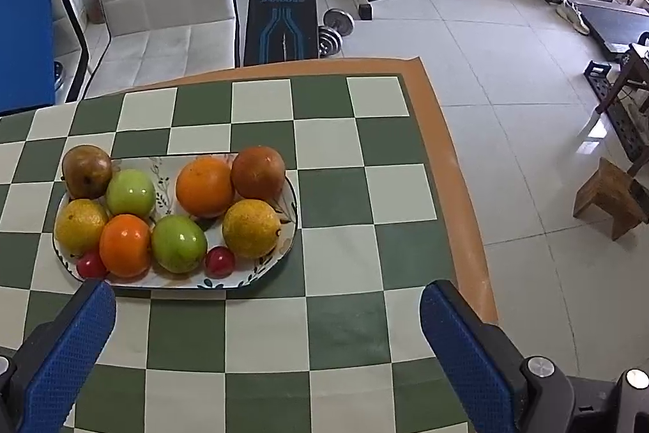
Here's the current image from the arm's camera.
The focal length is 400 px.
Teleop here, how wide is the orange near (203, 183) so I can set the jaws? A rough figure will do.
About 6 centimeters
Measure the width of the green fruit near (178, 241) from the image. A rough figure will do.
About 5 centimeters
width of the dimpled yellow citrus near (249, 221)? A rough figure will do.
About 5 centimeters
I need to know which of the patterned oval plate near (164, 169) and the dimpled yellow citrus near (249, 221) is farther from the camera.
The patterned oval plate
